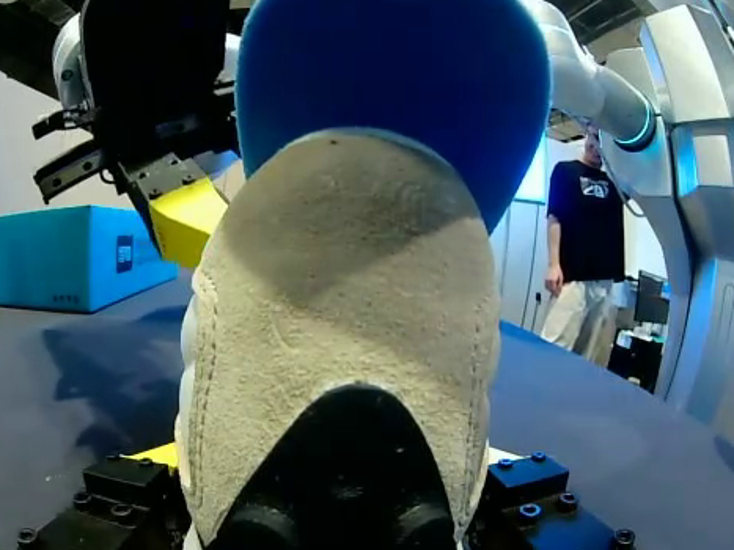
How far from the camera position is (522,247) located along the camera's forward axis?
7.502 feet

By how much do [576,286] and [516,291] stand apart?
100.6 cm

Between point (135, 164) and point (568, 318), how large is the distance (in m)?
1.572

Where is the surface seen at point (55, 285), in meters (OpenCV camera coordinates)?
(-0.402, -0.001, 0.292)

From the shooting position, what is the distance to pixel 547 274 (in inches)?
54.88

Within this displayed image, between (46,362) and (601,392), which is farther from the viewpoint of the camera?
(601,392)

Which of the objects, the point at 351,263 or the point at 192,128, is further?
the point at 192,128

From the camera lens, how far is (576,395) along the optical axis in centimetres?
24.8

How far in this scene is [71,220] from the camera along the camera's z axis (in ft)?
0.944

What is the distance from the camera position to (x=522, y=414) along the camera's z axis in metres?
0.210

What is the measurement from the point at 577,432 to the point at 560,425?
0.016 m

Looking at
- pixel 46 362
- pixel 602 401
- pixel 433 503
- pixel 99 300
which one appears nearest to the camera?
pixel 433 503

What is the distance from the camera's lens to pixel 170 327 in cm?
31.7

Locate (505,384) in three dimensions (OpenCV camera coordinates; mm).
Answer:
(126, 93, 267)

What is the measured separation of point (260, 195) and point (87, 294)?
16.15 inches

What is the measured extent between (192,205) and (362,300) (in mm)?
74

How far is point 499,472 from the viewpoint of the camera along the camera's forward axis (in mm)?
68

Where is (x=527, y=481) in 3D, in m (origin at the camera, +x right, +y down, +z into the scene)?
(0.040, 0.047, 0.061)

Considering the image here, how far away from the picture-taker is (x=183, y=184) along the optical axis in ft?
0.337

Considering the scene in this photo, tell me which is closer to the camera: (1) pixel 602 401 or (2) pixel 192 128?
(2) pixel 192 128

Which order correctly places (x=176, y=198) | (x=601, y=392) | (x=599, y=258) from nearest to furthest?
(x=176, y=198)
(x=601, y=392)
(x=599, y=258)

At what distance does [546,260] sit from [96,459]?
2.656 metres

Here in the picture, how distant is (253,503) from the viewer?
0.140 feet
